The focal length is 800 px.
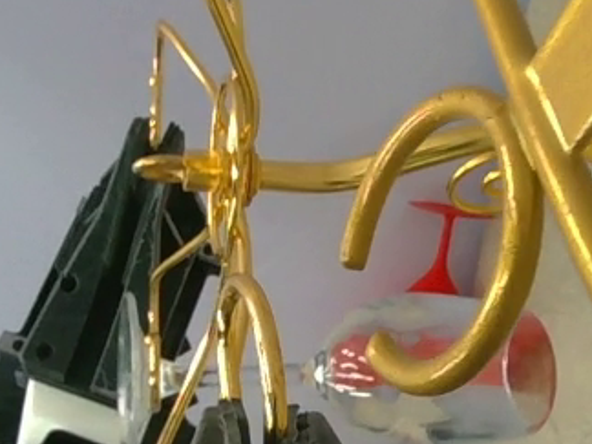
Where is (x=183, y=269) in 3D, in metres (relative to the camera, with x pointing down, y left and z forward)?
(0.022, 0.053, 0.372)

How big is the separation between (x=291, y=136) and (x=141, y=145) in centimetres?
34.9

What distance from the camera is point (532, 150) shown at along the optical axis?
7.3cm

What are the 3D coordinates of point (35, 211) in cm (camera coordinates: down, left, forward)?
(-0.9, 21.0, 63.8)

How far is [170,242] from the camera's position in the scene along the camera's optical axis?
1.194 feet

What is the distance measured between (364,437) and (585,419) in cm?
23.9

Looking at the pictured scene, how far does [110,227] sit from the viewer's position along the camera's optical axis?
13.96 inches

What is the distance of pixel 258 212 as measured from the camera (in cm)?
69.1

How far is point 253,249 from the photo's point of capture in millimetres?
698

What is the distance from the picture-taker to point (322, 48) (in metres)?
0.678

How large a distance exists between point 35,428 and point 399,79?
17.96 inches

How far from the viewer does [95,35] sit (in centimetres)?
62.7

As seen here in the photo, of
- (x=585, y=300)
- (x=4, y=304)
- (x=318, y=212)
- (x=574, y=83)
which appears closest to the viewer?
(x=574, y=83)

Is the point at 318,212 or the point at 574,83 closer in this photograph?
the point at 574,83

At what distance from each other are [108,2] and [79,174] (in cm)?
13.7

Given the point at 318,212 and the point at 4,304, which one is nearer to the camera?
the point at 4,304

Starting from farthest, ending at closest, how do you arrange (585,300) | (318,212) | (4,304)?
(318,212), (4,304), (585,300)

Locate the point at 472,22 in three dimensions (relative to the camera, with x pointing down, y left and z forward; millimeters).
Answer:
(-175, -155, 706)

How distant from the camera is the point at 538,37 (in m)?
0.663

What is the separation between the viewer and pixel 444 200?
2.362 feet

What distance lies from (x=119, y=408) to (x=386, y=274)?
40.6 cm

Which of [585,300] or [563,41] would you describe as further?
[585,300]

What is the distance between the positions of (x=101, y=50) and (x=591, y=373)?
1.447ft
